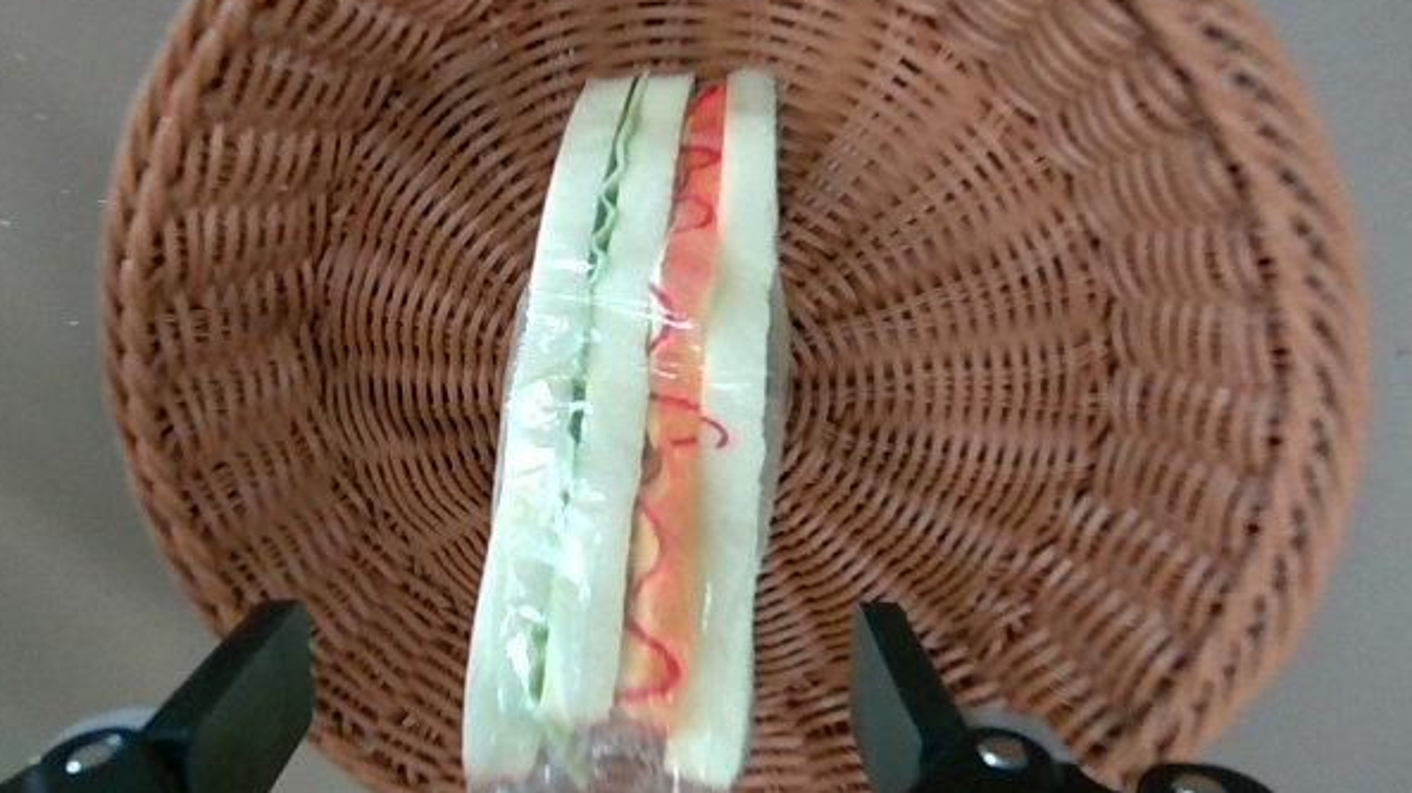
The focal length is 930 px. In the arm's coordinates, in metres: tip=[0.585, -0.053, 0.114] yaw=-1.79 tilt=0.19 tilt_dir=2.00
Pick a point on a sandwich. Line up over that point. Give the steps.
Sandwich: pixel (639, 475)
Going straight down, the gripper lands at: (587, 615)
Gap right in the image: about 0.008 m
Gap up in the image: about 0.023 m
Image right, in the arm's axes = (cos(yaw), sin(yaw)) = (cos(-1.79), sin(-1.79)) = (-0.217, -0.976)
Image up, in the arm's axes = (-sin(yaw), cos(yaw)) = (0.976, -0.217)
Move = gap right * image right + gap up * image up = 0.008 * (-0.217, -0.976) + 0.023 * (0.976, -0.217) = (0.021, -0.013) m
Target = tip + move = (0.585, -0.053) + (0.021, -0.013) = (0.606, -0.066) m
Distance to move = sqrt(0.021^2 + (-0.013)^2) = 0.025 m
Lined up before the move (within 0.02 m)? 0.025 >= 0.02, so no
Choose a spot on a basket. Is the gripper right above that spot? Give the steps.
Basket: pixel (1032, 334)
Going straight down, the gripper lands at: (587, 615)
Gap right in the image: about 0.096 m
Gap up in the image: about 0.025 m
Image right, in the arm's axes = (cos(yaw), sin(yaw)) = (cos(-1.79), sin(-1.79)) = (-0.217, -0.976)
Image up, in the arm's axes = (-sin(yaw), cos(yaw)) = (0.976, -0.217)
Move = gap right * image right + gap up * image up = 0.096 * (-0.217, -0.976) + 0.025 * (0.976, -0.217) = (0.004, -0.099) m
Target = tip + move = (0.585, -0.053) + (0.004, -0.099) = (0.589, -0.152) m
Distance to move = sqrt(0.004^2 + (-0.099)^2) = 0.099 m
Lined up (within 0.02 m)? 0.099 >= 0.02, so no
